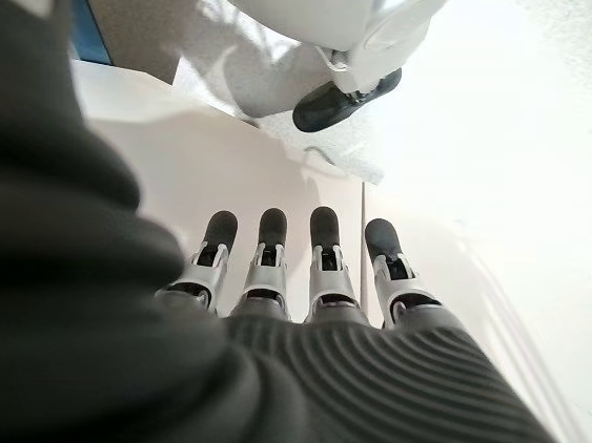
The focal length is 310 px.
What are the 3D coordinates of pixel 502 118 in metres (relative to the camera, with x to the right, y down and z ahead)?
(0.313, -0.158, 0.500)

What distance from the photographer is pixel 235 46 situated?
53.8cm

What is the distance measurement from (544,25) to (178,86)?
0.578 meters

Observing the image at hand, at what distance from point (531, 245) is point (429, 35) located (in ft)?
1.230

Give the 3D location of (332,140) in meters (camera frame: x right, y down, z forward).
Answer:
(0.063, -0.141, 0.549)

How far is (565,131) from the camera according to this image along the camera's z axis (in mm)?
490

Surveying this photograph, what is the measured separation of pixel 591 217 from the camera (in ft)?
1.688

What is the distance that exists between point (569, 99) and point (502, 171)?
12.8 centimetres

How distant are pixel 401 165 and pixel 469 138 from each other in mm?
107

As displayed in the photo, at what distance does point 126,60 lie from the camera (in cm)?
57.3

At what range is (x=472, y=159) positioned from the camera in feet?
1.717

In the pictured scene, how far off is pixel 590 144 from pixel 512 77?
0.510 ft

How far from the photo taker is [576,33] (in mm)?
447

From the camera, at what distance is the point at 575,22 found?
44.3 cm

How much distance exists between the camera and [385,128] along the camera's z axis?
531mm

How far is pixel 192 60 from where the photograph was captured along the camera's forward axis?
0.556 metres

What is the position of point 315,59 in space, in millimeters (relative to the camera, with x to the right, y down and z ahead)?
(32, -268, 523)

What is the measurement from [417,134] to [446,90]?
7.3cm
